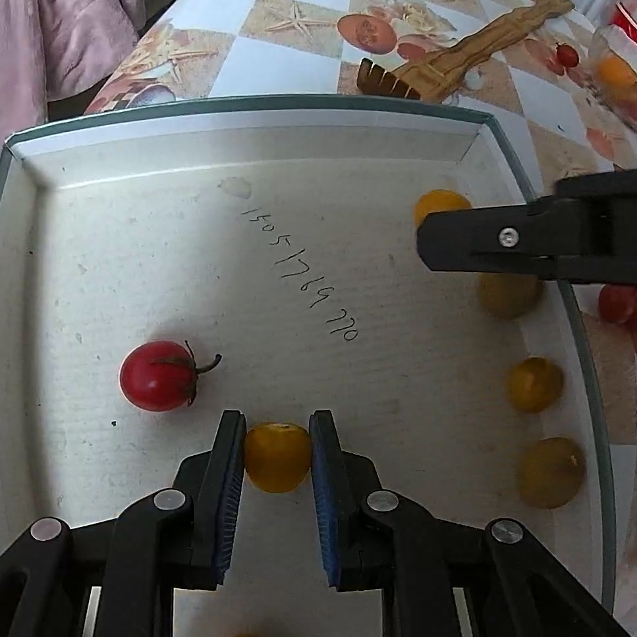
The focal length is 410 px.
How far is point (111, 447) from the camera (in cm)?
12.4
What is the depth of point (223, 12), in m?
0.207
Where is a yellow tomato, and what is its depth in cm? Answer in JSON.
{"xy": [278, 456], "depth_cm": 11.1}
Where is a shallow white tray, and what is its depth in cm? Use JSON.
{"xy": [11, 290], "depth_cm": 12.2}
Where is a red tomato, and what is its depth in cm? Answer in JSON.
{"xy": [159, 376], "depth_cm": 11.5}
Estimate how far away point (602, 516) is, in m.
0.105
